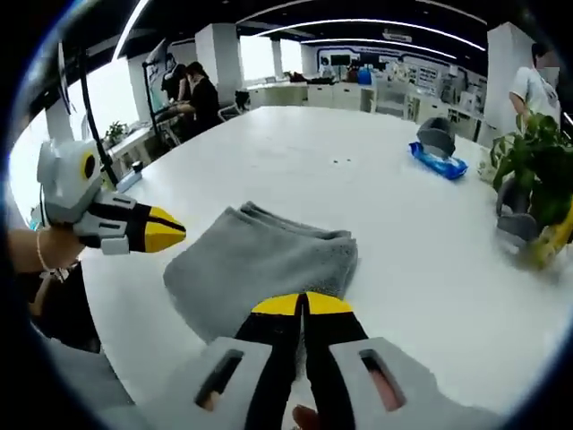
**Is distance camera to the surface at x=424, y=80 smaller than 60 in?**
No

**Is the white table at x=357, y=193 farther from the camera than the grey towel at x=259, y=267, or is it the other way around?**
white table

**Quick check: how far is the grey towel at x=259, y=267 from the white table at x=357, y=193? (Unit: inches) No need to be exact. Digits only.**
9

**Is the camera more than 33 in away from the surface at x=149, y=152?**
Yes

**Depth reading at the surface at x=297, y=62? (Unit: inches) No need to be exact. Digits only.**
193

